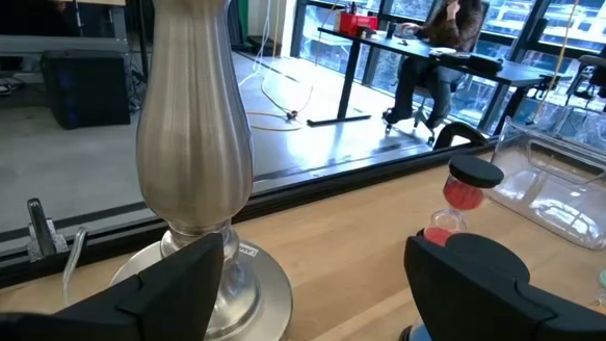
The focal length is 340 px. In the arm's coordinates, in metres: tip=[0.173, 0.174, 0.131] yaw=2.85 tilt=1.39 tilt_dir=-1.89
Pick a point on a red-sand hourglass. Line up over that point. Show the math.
Red-sand hourglass: at (476, 176)
Where the gripper would land: below the image
Gap right in the image ≈ 0.164 m
Gap up in the image ≈ 0.170 m
Image right, in the arm's axes = (cos(yaw), sin(yaw)) = (cos(2.85), sin(2.85)) = (-0.958, 0.287)
Image up, in the arm's axes = (-sin(yaw), cos(yaw)) = (-0.287, -0.958)
Move = gap right · image right + gap up · image up = 0.164 · (-0.958, 0.287) + 0.170 · (-0.287, -0.958) = (-0.206, -0.116) m
New position = tip + move = (0.173, 0.174) + (-0.206, -0.116) = (-0.033, 0.058) m
Distance to move = √((-0.206)² + (-0.116)²) = 0.236 m
Lined up to begin with (within 0.02 m)? 0.236 ≥ 0.02, so no
